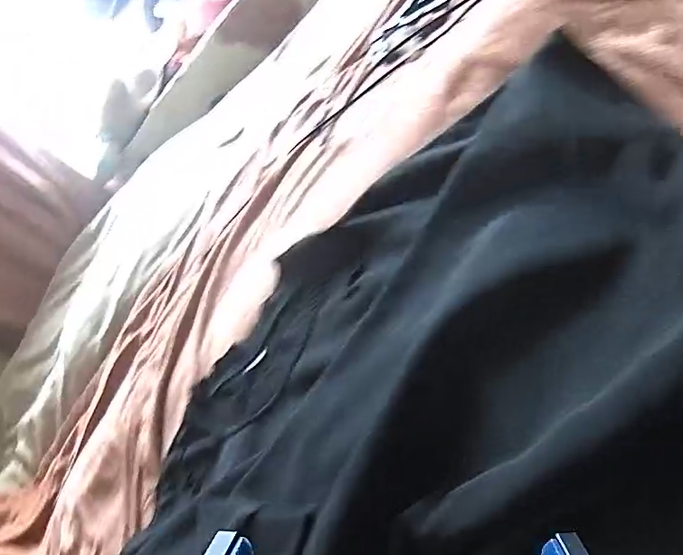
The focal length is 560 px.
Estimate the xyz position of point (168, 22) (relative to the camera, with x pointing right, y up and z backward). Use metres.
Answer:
(-0.511, 0.771, -1.546)

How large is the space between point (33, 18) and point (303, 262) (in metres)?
1.585

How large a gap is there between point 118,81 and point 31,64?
0.333 meters

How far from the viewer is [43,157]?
4.702 feet

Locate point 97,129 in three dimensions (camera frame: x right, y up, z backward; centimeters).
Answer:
(-70.6, 45.9, -155.3)

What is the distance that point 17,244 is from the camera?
53.64 inches

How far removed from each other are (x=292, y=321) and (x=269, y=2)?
48.93 inches

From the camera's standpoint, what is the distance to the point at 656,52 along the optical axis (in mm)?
255

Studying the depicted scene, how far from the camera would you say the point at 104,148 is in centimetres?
154.5

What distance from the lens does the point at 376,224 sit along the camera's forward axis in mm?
374

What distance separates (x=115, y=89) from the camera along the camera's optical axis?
1500 mm

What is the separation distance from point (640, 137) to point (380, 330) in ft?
0.539

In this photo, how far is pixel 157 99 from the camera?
148.4 cm

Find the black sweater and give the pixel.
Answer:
(584,351)

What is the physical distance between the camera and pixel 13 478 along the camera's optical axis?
1.124 metres
